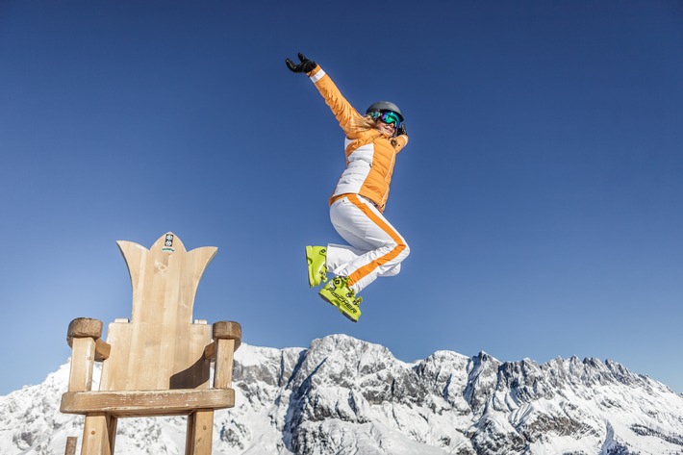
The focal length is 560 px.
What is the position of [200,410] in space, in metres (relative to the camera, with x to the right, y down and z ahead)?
(-1.18, 1.53, 4.66)

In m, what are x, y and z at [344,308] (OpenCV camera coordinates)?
(0.04, 0.87, 6.00)

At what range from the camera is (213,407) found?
15.0 ft

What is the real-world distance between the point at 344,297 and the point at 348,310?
0.50 feet

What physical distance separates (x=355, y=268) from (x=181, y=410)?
249 cm

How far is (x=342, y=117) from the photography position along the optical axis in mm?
6922

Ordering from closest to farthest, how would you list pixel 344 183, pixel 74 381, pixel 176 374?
pixel 74 381 → pixel 176 374 → pixel 344 183

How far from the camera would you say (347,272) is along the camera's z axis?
250 inches

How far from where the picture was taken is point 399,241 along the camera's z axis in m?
6.58

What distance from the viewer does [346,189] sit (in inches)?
259

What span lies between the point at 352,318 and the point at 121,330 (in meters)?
2.35

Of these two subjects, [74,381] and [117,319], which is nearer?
[74,381]

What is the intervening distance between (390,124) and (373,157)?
62cm

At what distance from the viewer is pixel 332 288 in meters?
6.13

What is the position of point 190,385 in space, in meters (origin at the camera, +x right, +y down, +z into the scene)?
(-1.50, 1.57, 5.56)

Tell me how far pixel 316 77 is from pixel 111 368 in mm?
3903

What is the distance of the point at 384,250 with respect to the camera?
6535 mm

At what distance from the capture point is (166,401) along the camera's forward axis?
177 inches

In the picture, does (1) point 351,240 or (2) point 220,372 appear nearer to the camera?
(2) point 220,372

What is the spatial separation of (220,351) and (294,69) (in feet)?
11.3

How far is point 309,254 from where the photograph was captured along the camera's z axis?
21.5 ft

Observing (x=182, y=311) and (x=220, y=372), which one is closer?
(x=220, y=372)

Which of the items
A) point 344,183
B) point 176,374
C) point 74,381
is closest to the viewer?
point 74,381
